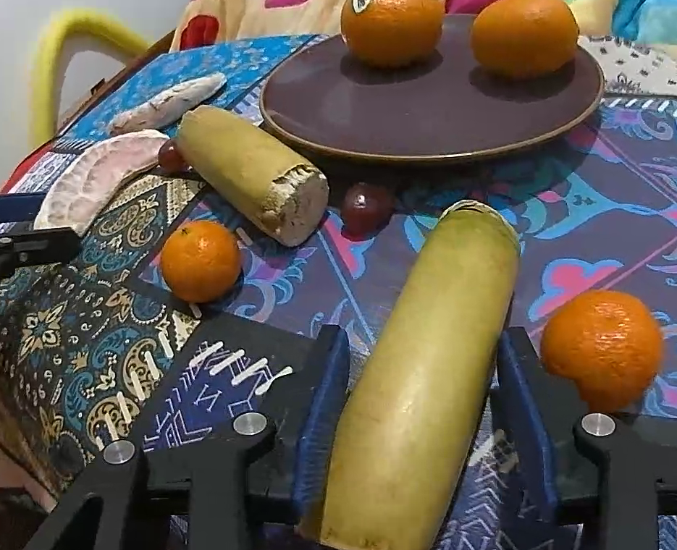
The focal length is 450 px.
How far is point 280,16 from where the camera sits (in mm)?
561

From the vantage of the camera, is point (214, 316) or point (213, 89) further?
point (213, 89)

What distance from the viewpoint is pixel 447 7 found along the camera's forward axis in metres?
0.42

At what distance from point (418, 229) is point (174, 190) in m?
0.14

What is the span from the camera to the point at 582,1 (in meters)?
0.40

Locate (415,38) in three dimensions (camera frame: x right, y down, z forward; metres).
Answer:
(0.042, -0.142, 0.241)

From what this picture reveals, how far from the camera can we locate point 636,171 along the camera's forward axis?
17.1cm

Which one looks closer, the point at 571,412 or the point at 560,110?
the point at 571,412

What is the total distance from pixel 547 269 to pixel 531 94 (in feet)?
0.39

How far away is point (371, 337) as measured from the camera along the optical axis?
0.15 meters

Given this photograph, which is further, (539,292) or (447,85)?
(447,85)

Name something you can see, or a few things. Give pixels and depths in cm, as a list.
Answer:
- brown plate [433, 121]: 21.8 cm
- small orange [603, 349]: 10.1 cm

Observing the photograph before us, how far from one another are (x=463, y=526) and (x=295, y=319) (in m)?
0.09

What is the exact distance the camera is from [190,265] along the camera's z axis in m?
0.16

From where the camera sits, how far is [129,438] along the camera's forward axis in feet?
0.47

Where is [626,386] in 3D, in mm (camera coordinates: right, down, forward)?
(74, 32, 98)

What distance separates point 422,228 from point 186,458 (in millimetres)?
130

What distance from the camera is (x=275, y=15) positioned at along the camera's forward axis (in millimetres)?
567
